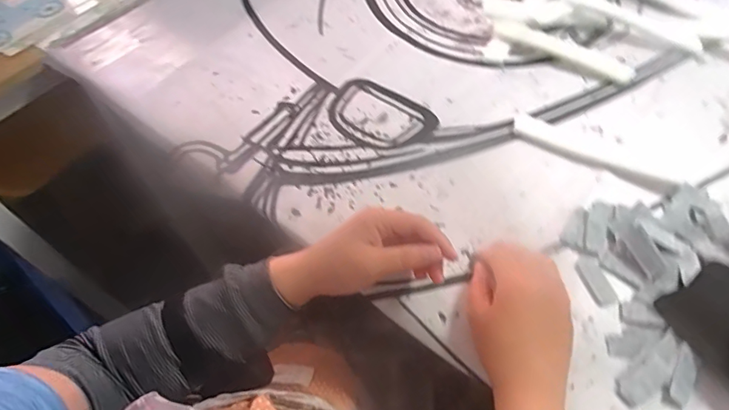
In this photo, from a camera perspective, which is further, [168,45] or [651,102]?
[168,45]

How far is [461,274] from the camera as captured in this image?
0.468 metres

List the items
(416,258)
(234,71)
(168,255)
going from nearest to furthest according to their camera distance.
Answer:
1. (416,258)
2. (234,71)
3. (168,255)

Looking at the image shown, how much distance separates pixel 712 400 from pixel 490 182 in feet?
0.896

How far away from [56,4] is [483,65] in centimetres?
66.1

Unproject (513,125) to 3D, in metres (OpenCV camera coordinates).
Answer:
(0.177, -0.094, 0.567)

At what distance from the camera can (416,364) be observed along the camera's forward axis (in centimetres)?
59.6

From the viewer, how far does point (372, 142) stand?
562 millimetres

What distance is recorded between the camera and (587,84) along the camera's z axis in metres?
0.605

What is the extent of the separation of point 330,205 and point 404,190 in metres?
0.083

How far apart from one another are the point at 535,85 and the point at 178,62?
472 millimetres

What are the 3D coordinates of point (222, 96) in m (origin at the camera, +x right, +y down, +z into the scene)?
(-0.180, -0.138, 0.606)

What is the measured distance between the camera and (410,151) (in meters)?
0.553

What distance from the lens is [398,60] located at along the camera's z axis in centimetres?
63.4

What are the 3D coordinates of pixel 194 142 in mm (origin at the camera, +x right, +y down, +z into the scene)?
(-202, -74, 567)

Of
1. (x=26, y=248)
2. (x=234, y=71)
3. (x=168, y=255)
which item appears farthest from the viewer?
(x=168, y=255)

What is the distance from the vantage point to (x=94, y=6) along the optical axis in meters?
0.736

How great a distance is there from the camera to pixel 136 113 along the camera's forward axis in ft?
2.016

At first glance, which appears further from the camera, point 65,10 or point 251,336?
point 65,10

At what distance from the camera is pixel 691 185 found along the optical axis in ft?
1.674

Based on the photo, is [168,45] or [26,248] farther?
[26,248]

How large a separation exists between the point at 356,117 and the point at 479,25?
241mm

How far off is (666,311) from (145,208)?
1.184 m
